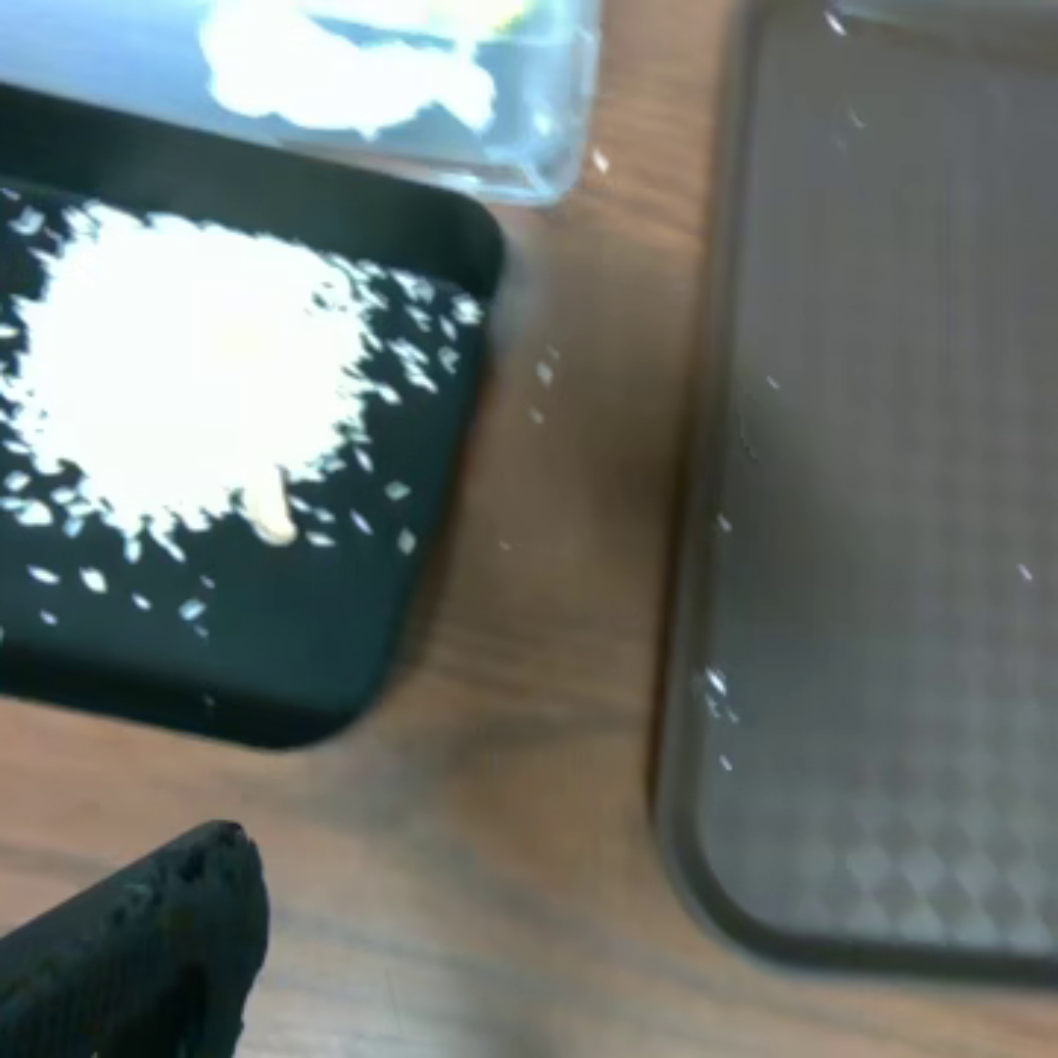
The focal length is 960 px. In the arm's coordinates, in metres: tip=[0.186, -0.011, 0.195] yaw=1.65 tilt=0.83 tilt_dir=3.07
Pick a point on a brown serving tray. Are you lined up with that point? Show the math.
Brown serving tray: pixel (1050, 589)
Where the gripper would land, going straight down: (556, 883)
Offset right in the image ≈ 0.169 m
Offset up in the image ≈ 0.100 m
Image right, in the arm's axes = (cos(yaw), sin(yaw)) = (cos(1.65), sin(1.65)) = (-0.079, 0.997)
Image up, in the arm's axes = (-sin(yaw), cos(yaw)) = (-0.997, -0.079)
Move = offset right * image right + offset up * image up = 0.169 * (-0.079, 0.997) + 0.100 * (-0.997, -0.079) = (-0.113, 0.161) m
Target = tip + move = (0.186, -0.011) + (-0.113, 0.161) = (0.073, 0.150) m
Length of the move = sqrt((-0.113)^2 + 0.161^2) = 0.197 m
Lined up (within 0.02 m)? 0.197 >= 0.02, so no
